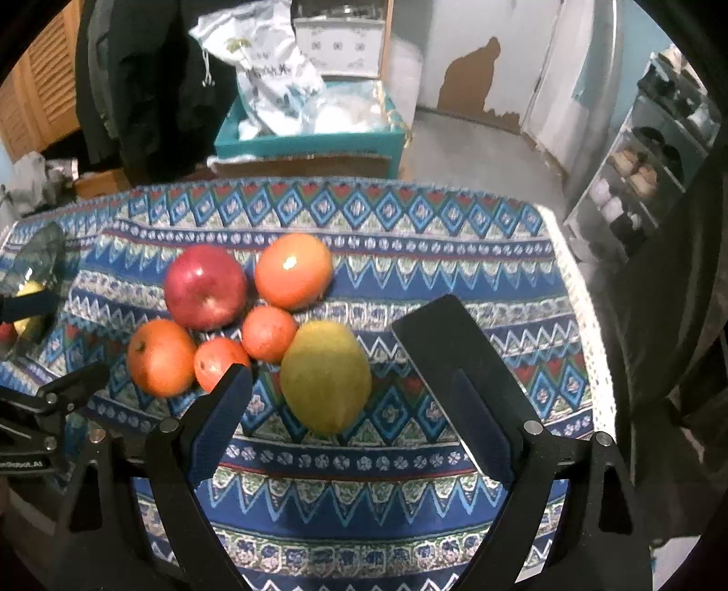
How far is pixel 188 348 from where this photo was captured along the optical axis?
184 mm

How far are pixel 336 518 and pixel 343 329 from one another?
139 mm

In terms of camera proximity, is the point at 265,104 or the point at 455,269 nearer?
the point at 455,269

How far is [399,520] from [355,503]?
0.115ft

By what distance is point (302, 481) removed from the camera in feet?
0.55

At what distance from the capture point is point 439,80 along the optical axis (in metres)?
1.15

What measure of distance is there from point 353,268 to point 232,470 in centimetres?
21.1

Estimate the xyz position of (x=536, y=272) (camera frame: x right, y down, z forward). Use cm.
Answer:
(20.5, -2.4, 26.3)

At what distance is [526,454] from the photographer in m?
0.06

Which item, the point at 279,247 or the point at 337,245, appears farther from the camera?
the point at 337,245

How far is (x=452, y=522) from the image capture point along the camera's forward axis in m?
0.15

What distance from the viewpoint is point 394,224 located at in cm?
29.2

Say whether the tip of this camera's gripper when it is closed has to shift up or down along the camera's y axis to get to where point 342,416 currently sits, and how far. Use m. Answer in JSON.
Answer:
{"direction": "down", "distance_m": 0.039}

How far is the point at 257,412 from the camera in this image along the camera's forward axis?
0.20 meters

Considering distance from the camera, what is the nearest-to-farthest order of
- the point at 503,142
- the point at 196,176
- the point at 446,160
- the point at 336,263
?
the point at 336,263
the point at 196,176
the point at 446,160
the point at 503,142

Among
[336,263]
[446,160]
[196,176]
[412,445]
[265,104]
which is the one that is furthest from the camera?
[446,160]

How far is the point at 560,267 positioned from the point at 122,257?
0.51 meters

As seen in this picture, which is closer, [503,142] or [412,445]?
[412,445]

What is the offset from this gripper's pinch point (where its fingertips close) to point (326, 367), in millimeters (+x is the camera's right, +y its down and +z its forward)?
(-17, 9, 42)

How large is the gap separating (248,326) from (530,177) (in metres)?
1.40

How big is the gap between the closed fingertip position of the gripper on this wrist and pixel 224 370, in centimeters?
10.3

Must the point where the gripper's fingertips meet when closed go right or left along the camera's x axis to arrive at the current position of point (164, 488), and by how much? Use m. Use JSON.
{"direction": "left", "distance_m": 0.045}

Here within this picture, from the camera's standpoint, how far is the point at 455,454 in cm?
18.5

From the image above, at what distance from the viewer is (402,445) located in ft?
0.63

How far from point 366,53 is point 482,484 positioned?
0.82 meters

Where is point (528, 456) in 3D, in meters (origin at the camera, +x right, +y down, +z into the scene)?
(0.047, 0.043, 0.054)

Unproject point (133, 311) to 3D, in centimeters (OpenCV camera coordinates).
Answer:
(-22.5, 1.8, 22.5)
